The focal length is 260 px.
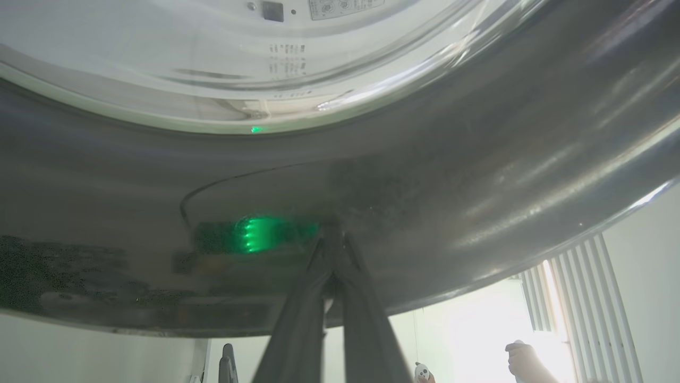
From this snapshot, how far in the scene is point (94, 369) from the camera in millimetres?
542
